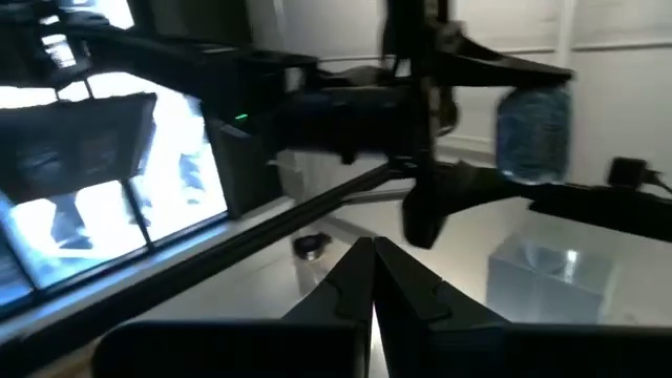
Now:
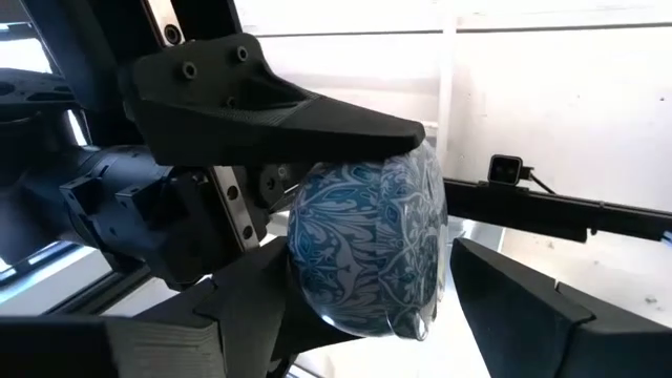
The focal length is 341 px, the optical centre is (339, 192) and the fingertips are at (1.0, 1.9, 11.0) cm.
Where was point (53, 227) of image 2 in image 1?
[288, 139]
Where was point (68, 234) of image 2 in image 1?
[296, 144]
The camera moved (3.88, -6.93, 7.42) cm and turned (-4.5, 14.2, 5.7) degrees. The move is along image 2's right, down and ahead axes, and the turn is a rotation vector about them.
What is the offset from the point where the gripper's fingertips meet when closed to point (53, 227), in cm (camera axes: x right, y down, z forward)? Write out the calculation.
Same point in image 1: (288, 139)
Lens distortion: small
Corrected for the turn = (288, 139) rotated by (4.5, -14.2, -5.7) degrees = (188, 116)
Disparity in x = 188 - 53 = 135 px
Pixels from centre = 188 - 339 = -151 px
Depth = (focal length * move right - pixels from centre * move ahead) / disparity = (341 * 3.88 - (-151) * 7.42) / 135 = (1323.08 - (-1120.42)) / 135 = 2443.5 / 135 = 18.1 cm
Right of the camera: about -15.4 cm
Down from the camera: about 1.9 cm
Offset = (right, down, depth) - fingertips = (-15.4, 1.9, 18.1) - (1.0, 1.9, 11.0) = (-16.4, 0.0, 7.1) cm
Is that point where the fingertips would close? no
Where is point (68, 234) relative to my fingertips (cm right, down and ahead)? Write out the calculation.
Same point in image 1: (296, 144)
Lens distortion: small
Corrected for the turn = (296, 144) rotated by (4.5, -14.2, -5.7) degrees = (198, 121)
Disparity in x = 198 - 68 = 130 px
Pixels from centre = 198 - 339 = -141 px
Depth = (focal length * move right - pixels from centre * move ahead) / disparity = (341 * 3.88 - (-141) * 7.42) / 130 = (1323.08 - (-1046.22)) / 130 = 2369.3 / 130 = 18.2 cm
Right of the camera = (x - centre x) * depth / focal length = (68 - 339) * 18.2 / 341 = -14.5 cm
Down from the camera = (y - centre y) * depth / focal length = (234 - 192) * 18.2 / 341 = 2.2 cm
Offset = (right, down, depth) - fingertips = (-14.5, 2.2, 18.2) - (1.0, 1.9, 11.0) = (-15.5, 0.3, 7.2) cm
Is that point where the fingertips would close? no
